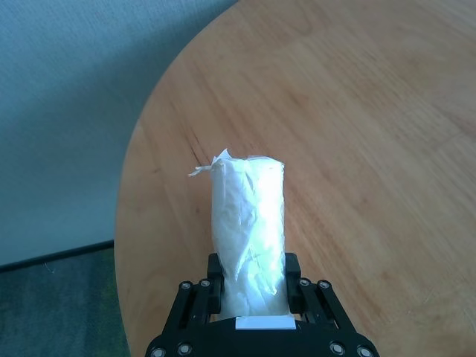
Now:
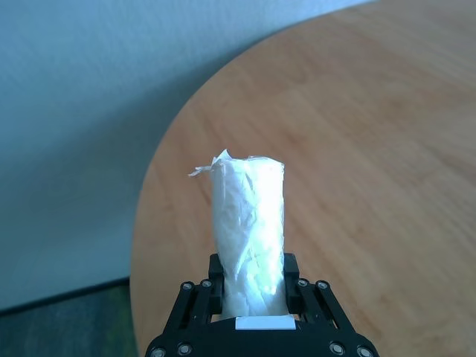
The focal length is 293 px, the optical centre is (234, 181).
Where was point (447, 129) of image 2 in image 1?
[467, 91]
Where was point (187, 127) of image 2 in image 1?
[178, 82]
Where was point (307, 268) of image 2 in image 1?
[305, 240]
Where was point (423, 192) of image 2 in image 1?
[435, 161]
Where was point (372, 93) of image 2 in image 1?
[387, 48]
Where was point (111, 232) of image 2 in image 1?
[102, 193]
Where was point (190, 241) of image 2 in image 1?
[180, 208]
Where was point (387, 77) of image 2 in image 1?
[404, 31]
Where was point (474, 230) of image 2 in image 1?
out of view
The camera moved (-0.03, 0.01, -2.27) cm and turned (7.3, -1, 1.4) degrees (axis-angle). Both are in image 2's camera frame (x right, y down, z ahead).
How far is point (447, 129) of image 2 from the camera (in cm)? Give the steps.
Same point in image 1: (467, 91)
Lens distortion: small
Without the rotation = (467, 91) rotated by (-7.3, 1, -1.4) degrees = (466, 124)
Parallax in x = 466 − 447 = 19 px
Pixels from centre = 466 − 234 = 232 px
Depth = (focal length × move right − pixels from centre × move ahead) ÷ parallax = (293 × (-0.03) − 232 × (-2.27)) ÷ 19 = (-8.79 − (-526.64)) ÷ 19 = 517.85 ÷ 19 = 27.3 cm
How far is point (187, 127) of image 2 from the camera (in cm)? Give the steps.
Same point in image 1: (178, 82)
Lens distortion: small
Without the rotation = (178, 82) rotated by (-7.3, 1, -1.4) degrees = (183, 124)
Parallax in x = 183 − 187 = -4 px, too small to triangulate
Estimated depth ≈ 33.2 cm
